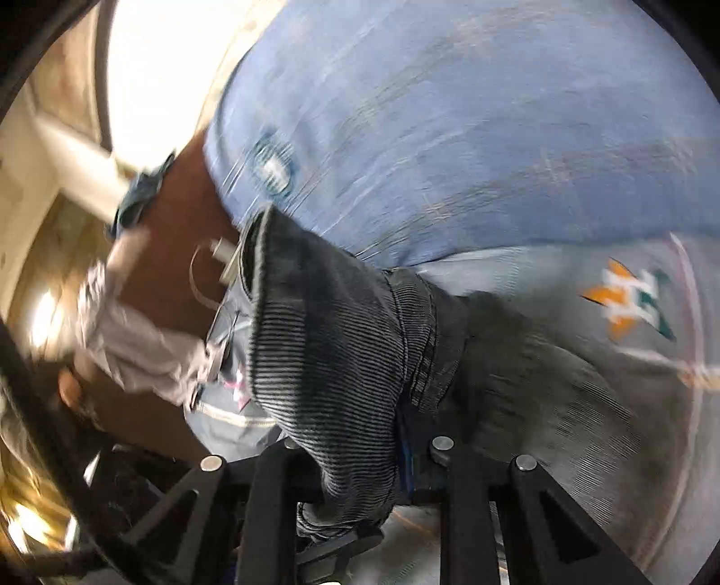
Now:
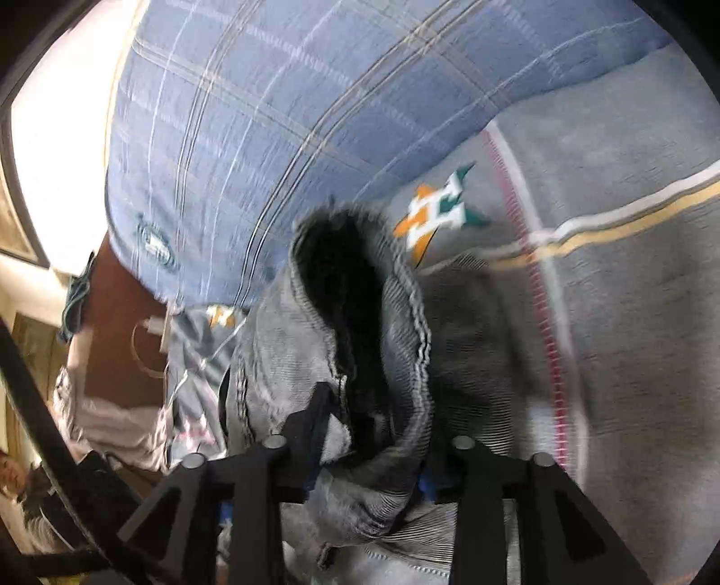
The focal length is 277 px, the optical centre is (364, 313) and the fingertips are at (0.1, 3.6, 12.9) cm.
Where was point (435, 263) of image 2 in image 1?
[629, 348]
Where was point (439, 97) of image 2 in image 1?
[660, 199]
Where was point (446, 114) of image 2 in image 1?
[655, 212]
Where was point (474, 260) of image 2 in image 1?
[660, 364]
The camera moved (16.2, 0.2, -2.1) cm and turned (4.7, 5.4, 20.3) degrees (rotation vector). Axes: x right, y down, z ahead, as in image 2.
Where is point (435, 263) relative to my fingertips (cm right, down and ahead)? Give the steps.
Match in image 1: (629, 348)
Lens distortion: too large to triangulate
Depth by eye ≈ 19.3 cm
Right of the camera ≈ 5.1 cm
Down from the camera ≈ -3.6 cm
Offset = (right, down, depth) − fingertips = (5.1, -3.6, 19.3) − (0.1, 3.6, 12.9) = (5.0, -7.2, 6.4) cm
Is that point where the fingertips would close? no
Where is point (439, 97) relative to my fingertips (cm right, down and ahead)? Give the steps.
Match in image 1: (660, 199)
Lens distortion: too large to triangulate
Depth by eye ≈ 18.4 cm
Right of the camera ≈ 6.6 cm
Down from the camera ≈ -19.1 cm
Offset = (right, down, depth) − fingertips = (6.6, -19.1, 18.4) − (0.1, 3.6, 12.9) = (6.5, -22.7, 5.5) cm
Is that point where the fingertips would close? no
